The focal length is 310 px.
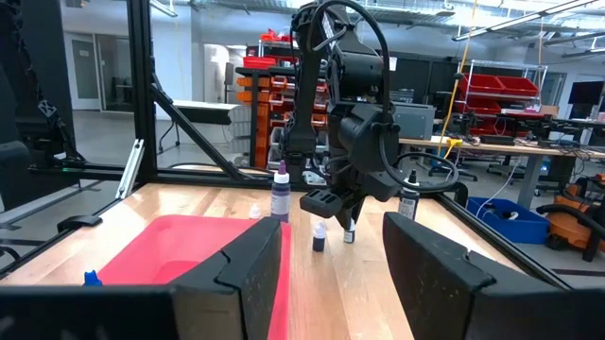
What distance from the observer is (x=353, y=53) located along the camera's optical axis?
0.414 meters

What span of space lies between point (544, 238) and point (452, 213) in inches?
82.08

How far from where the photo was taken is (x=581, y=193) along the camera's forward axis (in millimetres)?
2135

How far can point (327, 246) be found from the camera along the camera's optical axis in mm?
515

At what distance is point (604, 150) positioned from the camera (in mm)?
2193

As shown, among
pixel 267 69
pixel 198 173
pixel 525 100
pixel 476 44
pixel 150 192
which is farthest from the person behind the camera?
pixel 476 44

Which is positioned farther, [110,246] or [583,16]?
[583,16]

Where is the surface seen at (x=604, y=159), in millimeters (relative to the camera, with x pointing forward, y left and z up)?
(1964, -1955, 74)

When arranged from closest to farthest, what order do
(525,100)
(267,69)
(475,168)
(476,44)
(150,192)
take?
1. (150,192)
2. (267,69)
3. (525,100)
4. (475,168)
5. (476,44)

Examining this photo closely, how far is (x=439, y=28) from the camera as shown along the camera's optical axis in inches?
168.08

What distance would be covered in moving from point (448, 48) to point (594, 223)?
3.125 m

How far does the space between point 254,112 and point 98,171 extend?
5.514ft

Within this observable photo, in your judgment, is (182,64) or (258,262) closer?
(258,262)

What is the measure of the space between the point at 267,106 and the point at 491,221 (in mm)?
1835

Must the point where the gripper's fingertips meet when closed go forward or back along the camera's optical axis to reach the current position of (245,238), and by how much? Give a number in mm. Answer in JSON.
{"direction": "back", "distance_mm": 29}

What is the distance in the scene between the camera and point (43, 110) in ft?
1.969

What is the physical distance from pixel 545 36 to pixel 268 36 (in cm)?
385.4

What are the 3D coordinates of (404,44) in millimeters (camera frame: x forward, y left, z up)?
(4334, -1454, 1788)

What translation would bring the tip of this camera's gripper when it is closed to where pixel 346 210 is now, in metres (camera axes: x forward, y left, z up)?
(0.377, -0.060, -0.044)

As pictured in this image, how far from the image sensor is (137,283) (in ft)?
1.190

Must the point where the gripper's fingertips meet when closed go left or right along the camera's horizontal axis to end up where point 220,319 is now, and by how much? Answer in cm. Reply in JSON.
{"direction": "left", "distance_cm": 2.3}

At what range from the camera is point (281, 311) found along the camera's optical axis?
35.0cm

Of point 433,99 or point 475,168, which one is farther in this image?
point 475,168

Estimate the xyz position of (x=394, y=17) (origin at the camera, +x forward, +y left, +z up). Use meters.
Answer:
(4.229, -1.289, 2.127)

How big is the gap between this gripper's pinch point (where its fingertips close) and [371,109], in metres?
0.286

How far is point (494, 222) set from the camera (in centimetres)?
217.1

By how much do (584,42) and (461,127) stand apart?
3313 millimetres
